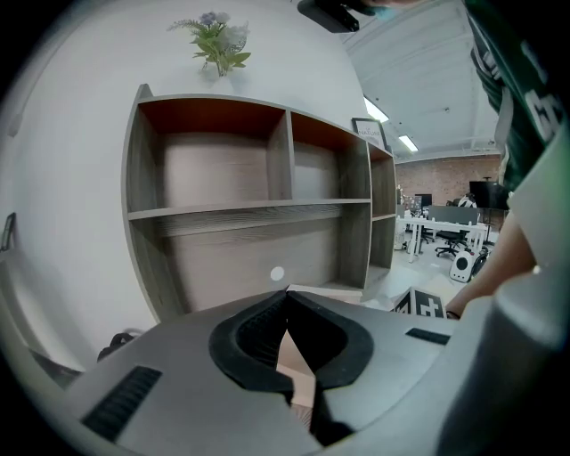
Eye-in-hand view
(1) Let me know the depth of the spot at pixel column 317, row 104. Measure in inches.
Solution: 17.2 inches
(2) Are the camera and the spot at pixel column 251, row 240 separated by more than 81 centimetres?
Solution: no
